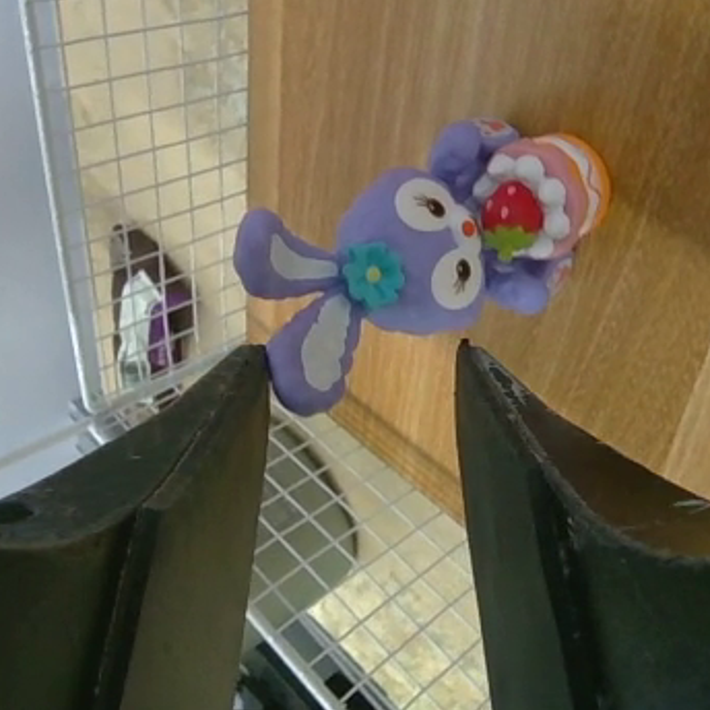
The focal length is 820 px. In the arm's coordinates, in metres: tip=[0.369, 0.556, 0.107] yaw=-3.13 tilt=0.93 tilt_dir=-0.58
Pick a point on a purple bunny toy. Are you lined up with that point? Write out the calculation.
Purple bunny toy: pixel (415, 265)
Spot straight below the gripper: (357, 353)
Offset right in the picture ≈ -0.004 m
Offset up in the picture ≈ 0.011 m
Picture right, in the arm's axes = (cos(yaw), sin(yaw)) = (cos(-3.13), sin(-3.13)) = (-1.000, -0.012)
Picture up, in the arm's axes = (-sin(yaw), cos(yaw)) = (0.012, -1.000)
Move = offset right × picture right + offset up × picture up = -0.004 × (-1.000, -0.012) + 0.011 × (0.012, -1.000) = (0.004, -0.011) m
Goal = tip + move = (0.369, 0.556) + (0.004, -0.011) = (0.373, 0.545) m
Distance to move = √(0.004² + (-0.011)²) = 0.012 m
Lined up (within 0.02 m)? 0.012 < 0.02, so yes
